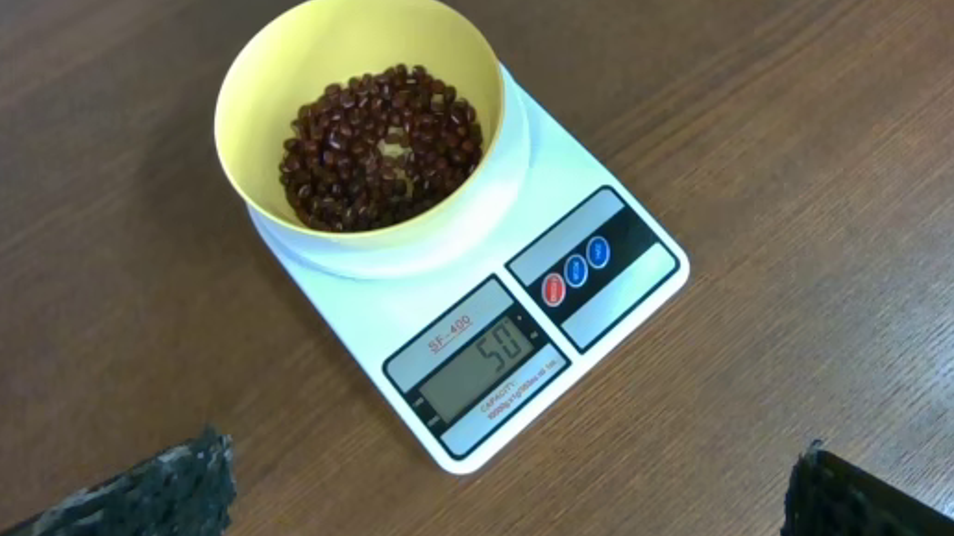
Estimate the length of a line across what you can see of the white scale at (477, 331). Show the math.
Actual size ≈ 15.1 cm
Edges: (350, 351), (593, 157)
Size in the image = √((593 − 350)² + (351 − 157)²) = 311 px
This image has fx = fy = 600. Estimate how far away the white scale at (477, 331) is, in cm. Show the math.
Depth = focal length × actual size ÷ size in the image = 600 × 15.1 ÷ 311 = 29.1 cm
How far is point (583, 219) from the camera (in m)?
0.296
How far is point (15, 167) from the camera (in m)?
0.336
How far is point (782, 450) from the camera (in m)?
0.277
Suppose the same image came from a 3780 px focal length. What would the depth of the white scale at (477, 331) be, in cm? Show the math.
Depth = focal length × actual size ÷ size in the image = 3780 × 15.1 ÷ 311 = 183.5 cm
